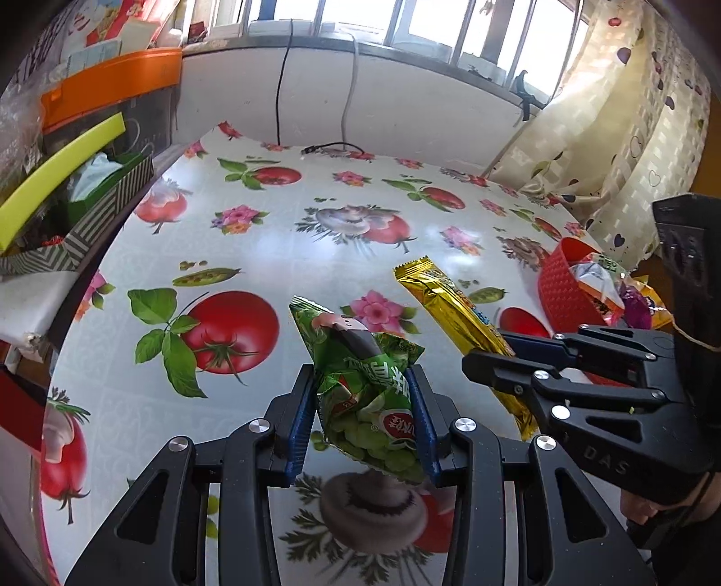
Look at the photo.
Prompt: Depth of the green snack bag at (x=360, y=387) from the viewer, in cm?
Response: 9.6 cm, roughly.

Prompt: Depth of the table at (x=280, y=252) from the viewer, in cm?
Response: 22.7 cm, roughly.

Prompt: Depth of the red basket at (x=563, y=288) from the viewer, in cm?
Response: 21.9 cm, roughly.

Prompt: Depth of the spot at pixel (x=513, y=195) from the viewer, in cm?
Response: 51.1 cm, roughly.

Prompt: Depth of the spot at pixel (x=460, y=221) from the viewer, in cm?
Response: 34.0 cm, roughly.

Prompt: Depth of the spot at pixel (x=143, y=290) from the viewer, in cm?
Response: 16.9 cm, roughly.

